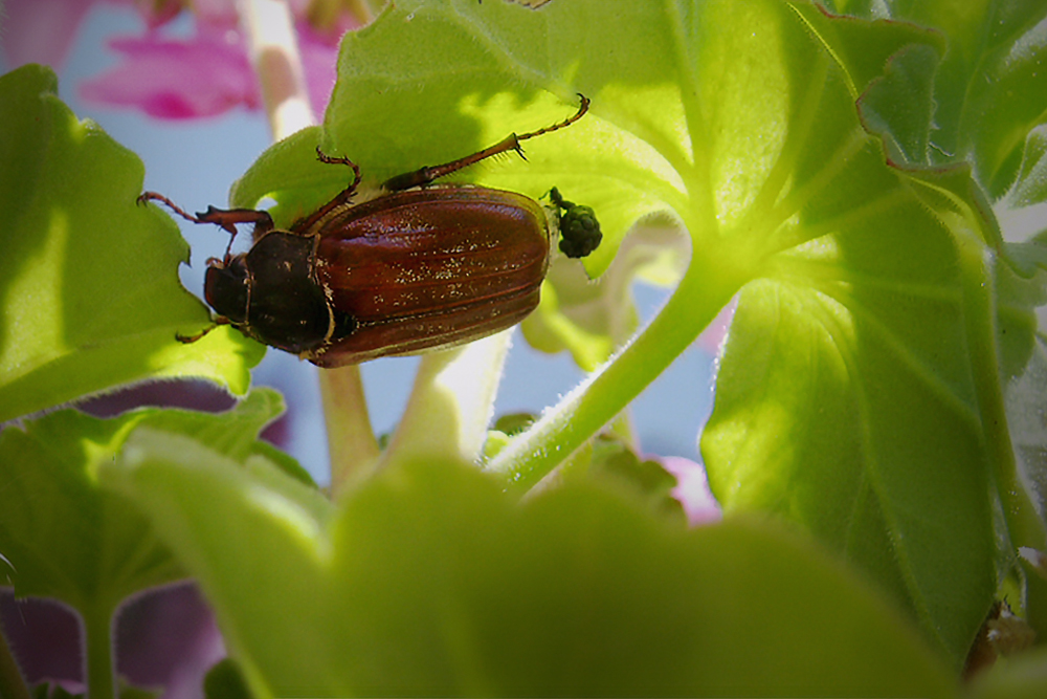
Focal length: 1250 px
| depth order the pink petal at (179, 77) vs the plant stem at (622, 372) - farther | the pink petal |
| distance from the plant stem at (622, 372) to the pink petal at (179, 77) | 0.060 meters |
